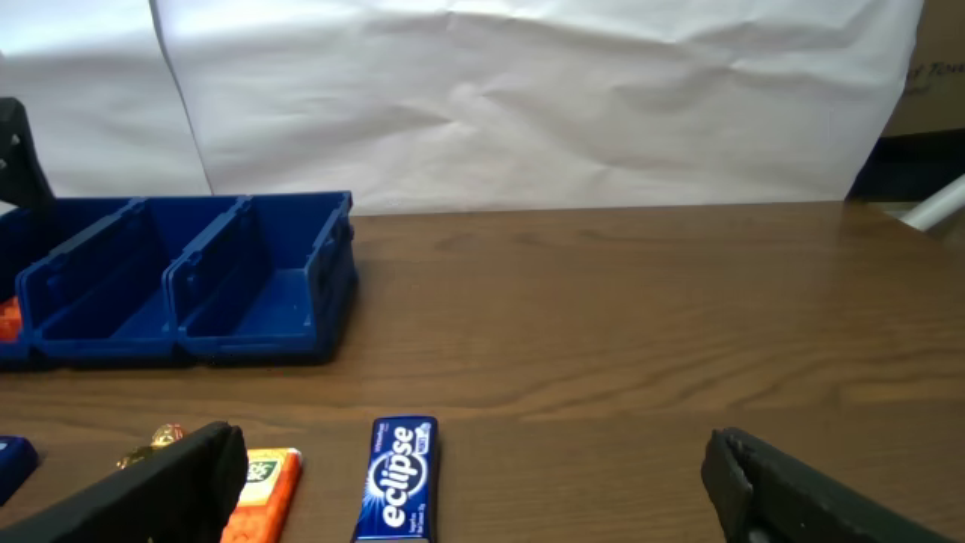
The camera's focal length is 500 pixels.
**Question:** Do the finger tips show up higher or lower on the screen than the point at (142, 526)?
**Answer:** higher

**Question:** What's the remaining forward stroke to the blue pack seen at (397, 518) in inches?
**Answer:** 3.3 inches

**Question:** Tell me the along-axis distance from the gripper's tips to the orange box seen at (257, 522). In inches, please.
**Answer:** 3.4 inches

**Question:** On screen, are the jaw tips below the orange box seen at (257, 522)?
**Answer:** no

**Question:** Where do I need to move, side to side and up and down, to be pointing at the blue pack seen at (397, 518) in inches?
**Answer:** left by 1.7 inches and down by 5.8 inches

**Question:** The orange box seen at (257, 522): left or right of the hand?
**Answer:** left

